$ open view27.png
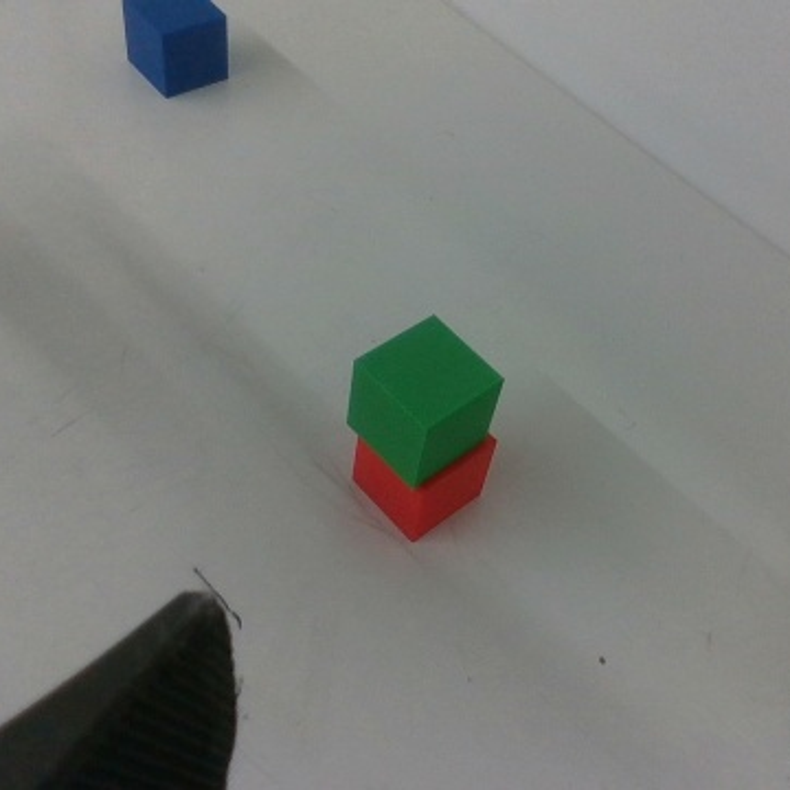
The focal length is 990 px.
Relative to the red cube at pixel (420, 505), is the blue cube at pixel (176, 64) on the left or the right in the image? left
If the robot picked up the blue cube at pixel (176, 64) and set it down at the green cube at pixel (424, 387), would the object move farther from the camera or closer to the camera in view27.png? closer
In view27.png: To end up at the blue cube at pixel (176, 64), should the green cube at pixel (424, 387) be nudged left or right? left
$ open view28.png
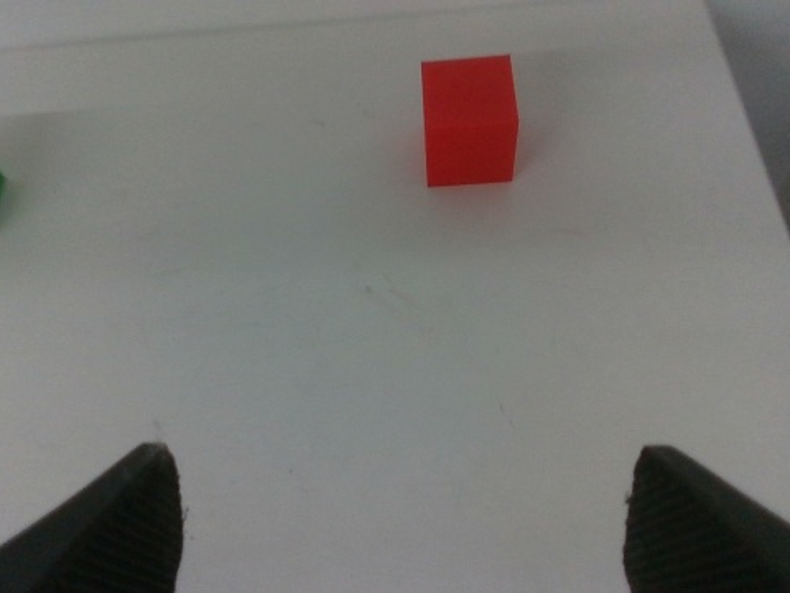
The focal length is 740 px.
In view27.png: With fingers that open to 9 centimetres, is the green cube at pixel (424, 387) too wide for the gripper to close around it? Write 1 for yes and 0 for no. 0
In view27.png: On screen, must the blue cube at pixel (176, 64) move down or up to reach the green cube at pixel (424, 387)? down
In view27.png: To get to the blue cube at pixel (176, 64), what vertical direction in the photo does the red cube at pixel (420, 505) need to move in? up
